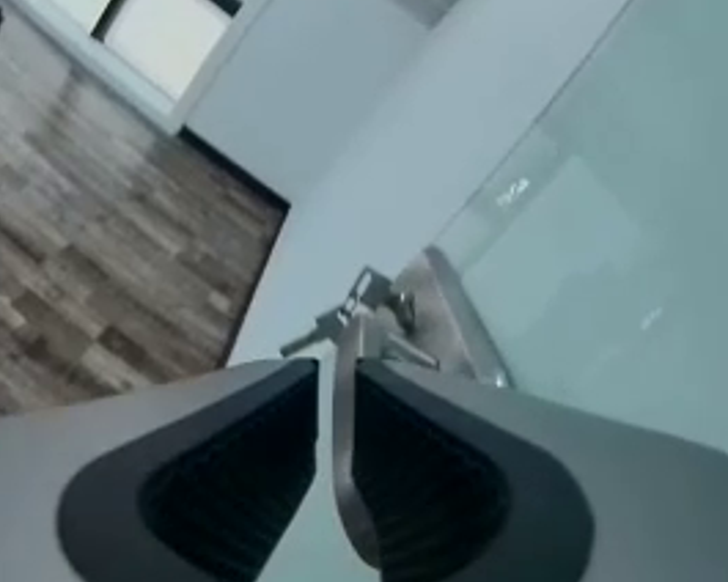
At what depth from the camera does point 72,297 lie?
46.12 inches

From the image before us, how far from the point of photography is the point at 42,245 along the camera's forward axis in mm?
1181

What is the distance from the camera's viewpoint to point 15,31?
1.660 meters

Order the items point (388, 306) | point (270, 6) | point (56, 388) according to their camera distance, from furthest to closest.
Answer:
point (270, 6) > point (56, 388) > point (388, 306)

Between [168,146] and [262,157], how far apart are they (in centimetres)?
58.4

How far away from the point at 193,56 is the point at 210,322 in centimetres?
185.4

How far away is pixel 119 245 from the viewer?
145.7cm

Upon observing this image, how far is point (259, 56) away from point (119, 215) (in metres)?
1.297

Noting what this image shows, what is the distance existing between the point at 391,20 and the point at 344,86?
48.8 centimetres

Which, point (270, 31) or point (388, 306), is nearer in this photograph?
point (388, 306)

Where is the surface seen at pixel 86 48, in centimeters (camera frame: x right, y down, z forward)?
(-182.4, -145.7, 201.0)

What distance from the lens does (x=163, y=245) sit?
165.4 centimetres

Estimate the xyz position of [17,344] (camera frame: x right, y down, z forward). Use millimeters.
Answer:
(-913, 206, 949)

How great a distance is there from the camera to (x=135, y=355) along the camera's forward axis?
1.227 meters

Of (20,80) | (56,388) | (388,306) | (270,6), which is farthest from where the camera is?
(270,6)

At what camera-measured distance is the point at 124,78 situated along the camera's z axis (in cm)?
213.9

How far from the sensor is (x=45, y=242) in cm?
119.8

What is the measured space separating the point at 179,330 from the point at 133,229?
0.509 metres

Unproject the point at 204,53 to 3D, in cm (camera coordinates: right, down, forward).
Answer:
(-105.4, -149.9, 225.6)

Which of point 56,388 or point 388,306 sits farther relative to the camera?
point 56,388

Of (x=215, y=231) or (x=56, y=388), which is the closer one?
(x=56, y=388)

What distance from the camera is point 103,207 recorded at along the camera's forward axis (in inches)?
59.60

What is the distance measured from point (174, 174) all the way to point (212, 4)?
1.196 metres
